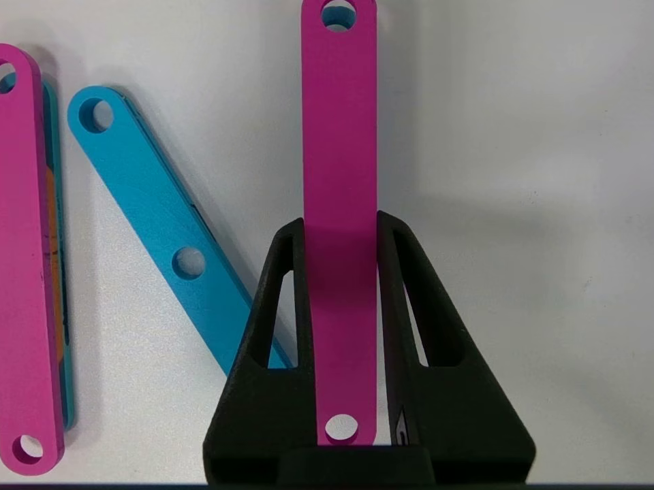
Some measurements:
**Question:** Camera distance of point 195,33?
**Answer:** ~13.1 cm

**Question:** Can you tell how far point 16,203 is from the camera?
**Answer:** ~12.3 cm

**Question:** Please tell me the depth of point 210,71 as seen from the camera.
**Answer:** ~13.2 cm

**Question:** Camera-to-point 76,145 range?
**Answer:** ~13.3 cm

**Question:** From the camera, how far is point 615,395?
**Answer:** ~13.9 cm

